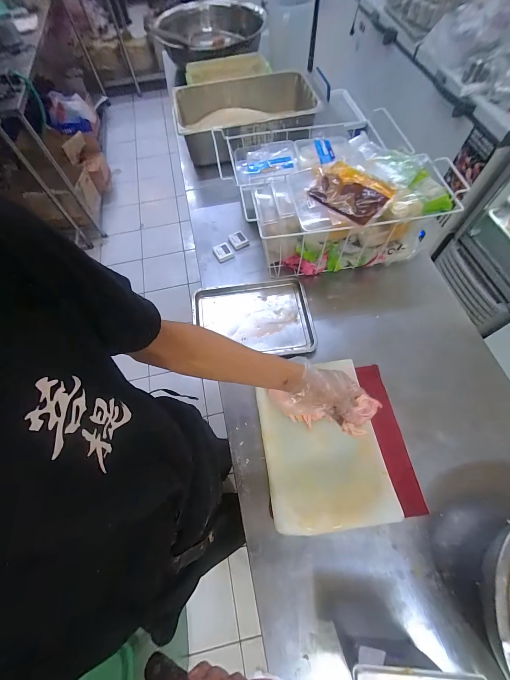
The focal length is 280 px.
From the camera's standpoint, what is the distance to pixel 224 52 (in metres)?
1.26

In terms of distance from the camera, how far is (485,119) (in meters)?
1.09

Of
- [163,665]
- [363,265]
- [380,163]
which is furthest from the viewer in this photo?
[363,265]

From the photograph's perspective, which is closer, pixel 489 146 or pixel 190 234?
pixel 489 146

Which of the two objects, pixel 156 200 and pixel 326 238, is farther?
pixel 156 200

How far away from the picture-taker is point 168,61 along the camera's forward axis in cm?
150.7

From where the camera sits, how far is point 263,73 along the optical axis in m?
1.10

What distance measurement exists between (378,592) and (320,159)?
1038 mm

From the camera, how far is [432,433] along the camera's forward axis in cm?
62.5

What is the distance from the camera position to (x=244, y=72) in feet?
3.85

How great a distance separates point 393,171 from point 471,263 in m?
1.01

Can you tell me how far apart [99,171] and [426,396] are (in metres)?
2.56

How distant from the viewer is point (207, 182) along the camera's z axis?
1041mm

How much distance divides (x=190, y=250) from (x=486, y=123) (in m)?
1.63

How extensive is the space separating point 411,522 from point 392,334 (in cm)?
42.0

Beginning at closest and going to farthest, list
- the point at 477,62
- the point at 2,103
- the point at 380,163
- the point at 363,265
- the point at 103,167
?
the point at 380,163
the point at 363,265
the point at 477,62
the point at 2,103
the point at 103,167

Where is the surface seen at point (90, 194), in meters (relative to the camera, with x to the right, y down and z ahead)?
(-1.189, -1.050, 2.014)

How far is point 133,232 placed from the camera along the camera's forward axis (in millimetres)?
2051

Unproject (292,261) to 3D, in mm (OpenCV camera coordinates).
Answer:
(110, -234, 827)

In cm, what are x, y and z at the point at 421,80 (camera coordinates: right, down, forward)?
(80.4, -125.6, 135.1)

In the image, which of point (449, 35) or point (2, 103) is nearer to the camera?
point (449, 35)

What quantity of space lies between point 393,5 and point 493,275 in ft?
4.57

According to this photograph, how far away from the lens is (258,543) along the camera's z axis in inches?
21.60
